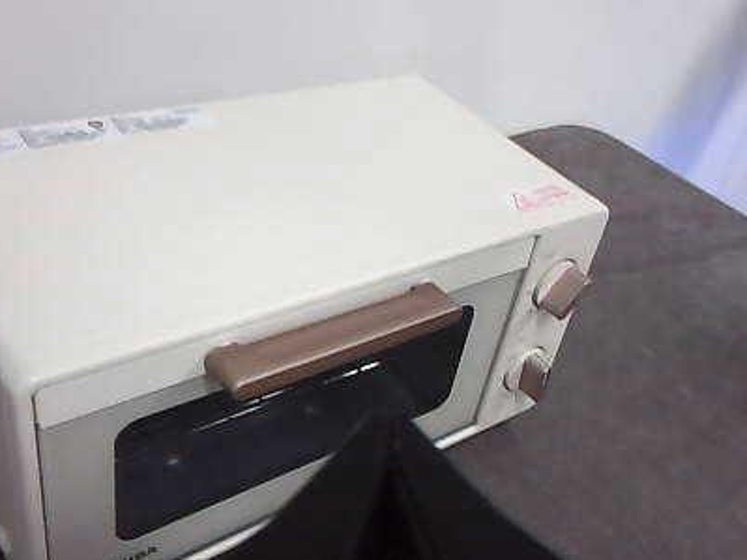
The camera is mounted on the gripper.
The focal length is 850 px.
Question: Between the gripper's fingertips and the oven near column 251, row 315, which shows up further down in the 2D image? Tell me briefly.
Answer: In the 2D image, the gripper's fingertips appear further down.

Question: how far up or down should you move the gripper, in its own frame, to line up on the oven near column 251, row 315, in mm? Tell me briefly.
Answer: It's 85 mm down in the gripper's frame.

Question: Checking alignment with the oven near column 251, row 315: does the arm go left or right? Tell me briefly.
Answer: Pretty sure it's left.

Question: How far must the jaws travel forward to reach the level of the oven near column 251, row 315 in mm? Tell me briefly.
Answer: The oven near column 251, row 315: 253 mm.

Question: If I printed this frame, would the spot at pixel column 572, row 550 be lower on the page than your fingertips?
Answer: Yes.

